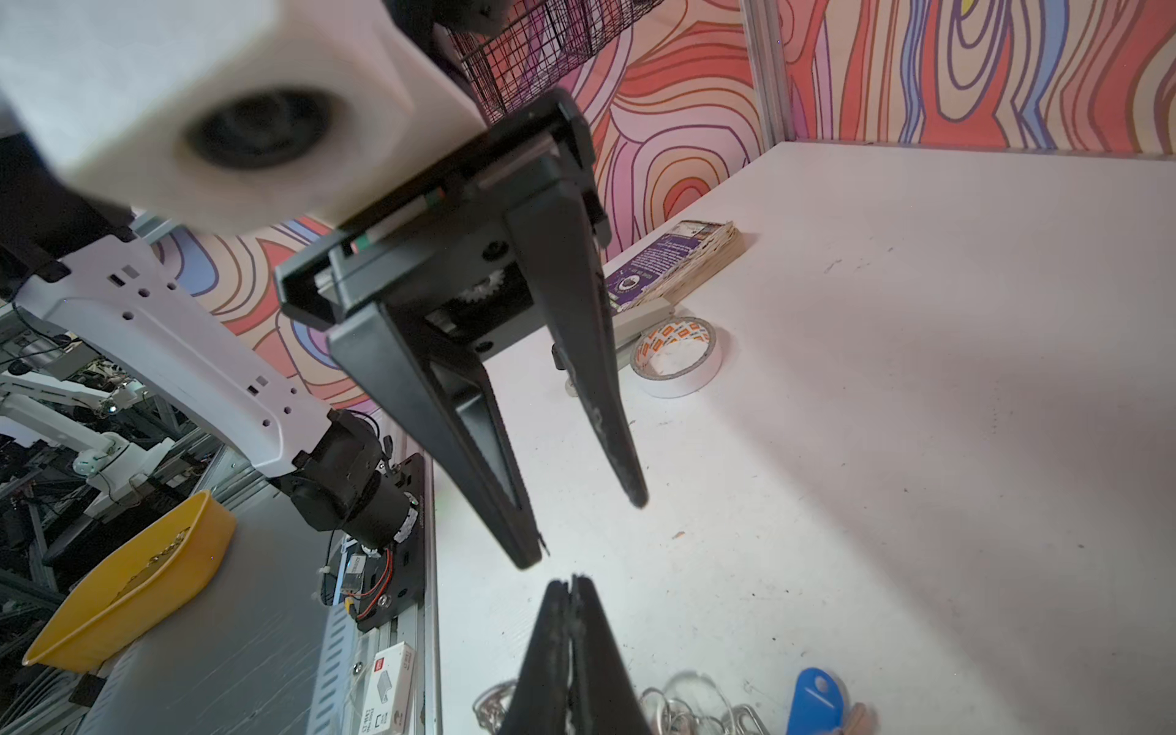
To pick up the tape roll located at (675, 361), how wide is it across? about 0.09 m
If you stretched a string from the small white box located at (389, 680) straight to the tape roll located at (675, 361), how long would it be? about 0.36 m
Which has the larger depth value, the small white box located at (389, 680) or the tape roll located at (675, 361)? the tape roll
